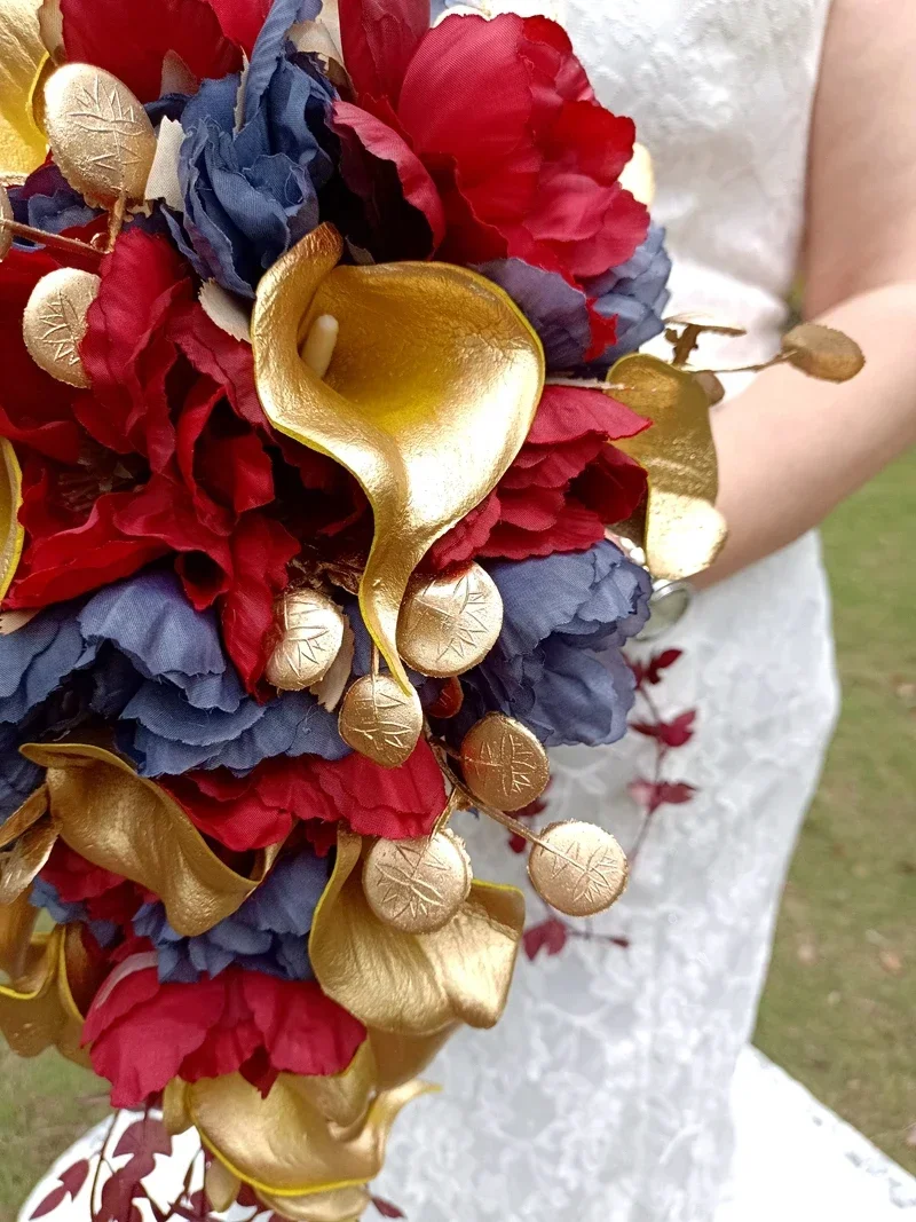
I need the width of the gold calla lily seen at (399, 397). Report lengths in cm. 6.5 centimeters, roughly.
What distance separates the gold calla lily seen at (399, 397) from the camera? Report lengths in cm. Estimated at 40.6 centimeters.
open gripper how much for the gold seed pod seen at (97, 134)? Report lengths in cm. That'd be about 2.3 centimeters.
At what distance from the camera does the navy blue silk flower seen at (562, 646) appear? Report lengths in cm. I'd estimate 42.2 centimeters.
